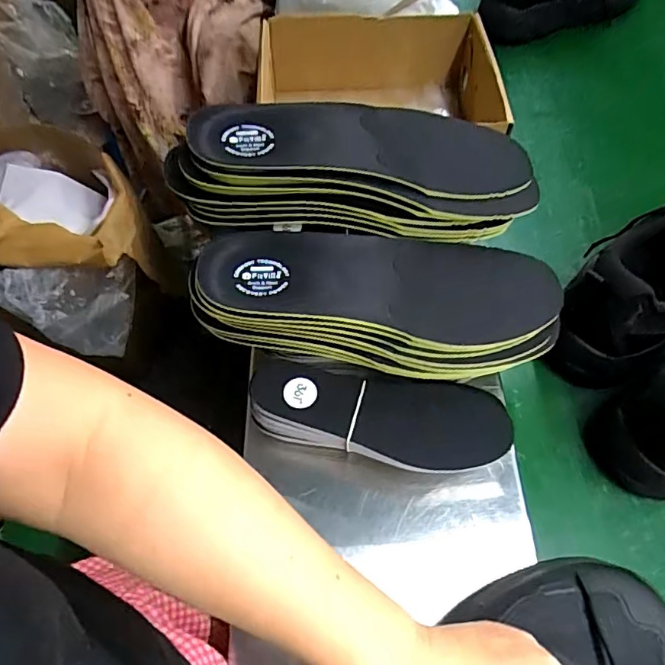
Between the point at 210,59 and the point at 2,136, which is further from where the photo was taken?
the point at 2,136

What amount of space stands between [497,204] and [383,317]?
15.5cm

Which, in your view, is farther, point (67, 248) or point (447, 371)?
point (67, 248)

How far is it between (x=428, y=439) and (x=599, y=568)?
140 mm

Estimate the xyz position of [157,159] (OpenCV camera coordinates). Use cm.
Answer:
(-35.5, -35.2, 106.9)

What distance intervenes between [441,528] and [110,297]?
78.7cm

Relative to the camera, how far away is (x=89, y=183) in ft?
3.637

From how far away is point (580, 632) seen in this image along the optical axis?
32.2 centimetres

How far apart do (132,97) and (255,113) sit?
69.5 cm

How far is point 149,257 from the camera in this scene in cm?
104.8

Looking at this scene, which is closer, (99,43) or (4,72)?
(99,43)

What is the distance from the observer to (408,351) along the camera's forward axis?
0.414m

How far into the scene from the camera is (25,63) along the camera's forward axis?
1136 millimetres

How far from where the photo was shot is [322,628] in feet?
0.747

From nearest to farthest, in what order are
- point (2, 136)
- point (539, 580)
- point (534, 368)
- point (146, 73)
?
point (539, 580)
point (534, 368)
point (146, 73)
point (2, 136)

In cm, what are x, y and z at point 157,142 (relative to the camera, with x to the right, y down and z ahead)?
(-33.5, -36.5, 101.0)

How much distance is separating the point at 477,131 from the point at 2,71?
1.087 m

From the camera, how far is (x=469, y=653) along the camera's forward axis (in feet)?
0.773

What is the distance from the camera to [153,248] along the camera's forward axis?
1.093 meters

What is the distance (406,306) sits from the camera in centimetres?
40.9

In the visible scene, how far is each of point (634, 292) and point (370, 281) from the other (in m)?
0.217

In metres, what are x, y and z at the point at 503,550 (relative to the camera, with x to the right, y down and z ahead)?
(0.138, 0.176, 0.424)

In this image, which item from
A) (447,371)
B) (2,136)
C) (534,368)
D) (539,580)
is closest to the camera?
(539,580)
